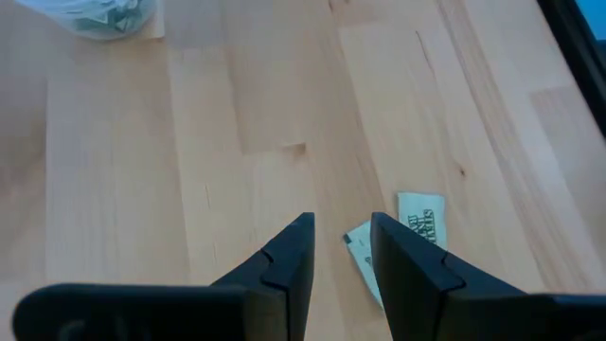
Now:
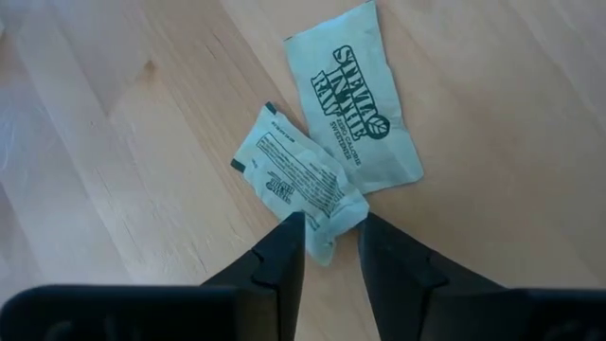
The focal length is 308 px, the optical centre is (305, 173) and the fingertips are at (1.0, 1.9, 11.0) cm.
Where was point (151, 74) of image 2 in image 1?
[300, 154]
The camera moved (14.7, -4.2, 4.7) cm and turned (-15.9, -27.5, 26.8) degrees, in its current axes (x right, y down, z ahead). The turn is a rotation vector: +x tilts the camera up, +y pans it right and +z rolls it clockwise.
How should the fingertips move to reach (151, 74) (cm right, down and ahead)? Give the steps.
Same point in image 1: (300, 154)
Lens distortion: small
With the camera's turn undone = (300, 154) rotated by (15.9, 27.5, -26.8) degrees = (426, 25)
Shift in x = 426 − 151 = 275 px
Pixels from centre = 426 − 305 = 121 px
Depth = (focal length × move right − pixels from centre × move ahead) ÷ shift = (308 × 14.7 − 121 × 4.7) ÷ 275 = (4527.6 − 568.7) ÷ 275 = 3958.9 ÷ 275 = 14.4 cm
Right of the camera = (x − centre x) × depth ÷ focal length = (151 − 305) × 14.4 ÷ 308 = -7.2 cm
Down from the camera = (y − centre y) × depth ÷ focal length = (74 − 173) × 14.4 ÷ 308 = -4.6 cm
From the fingertips = (right, down, depth) − fingertips = (-7.2, -4.6, 14.4) − (1.0, 1.9, 11.0) = (-8.2, -6.5, 3.4) cm
Between the fingers? no
